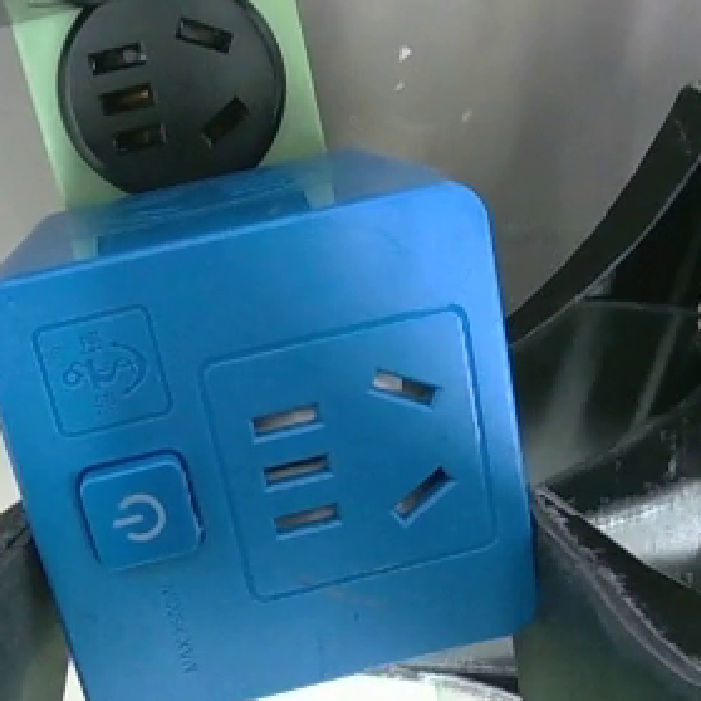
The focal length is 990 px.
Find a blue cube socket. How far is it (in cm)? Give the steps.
Pixel: (249, 370)
Opposite edges: (21, 488), (509, 376)
Span in pixels = √((509 − 21)² + (488 − 376)²) = 501 px
Real span ≈ 5.7 cm
Distance from the camera = focal length × real span ÷ span in pixels = 990 × 5.7 ÷ 501 = 11.3 cm
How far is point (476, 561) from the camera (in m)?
0.123
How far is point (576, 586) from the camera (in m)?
0.108
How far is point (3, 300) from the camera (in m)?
0.104
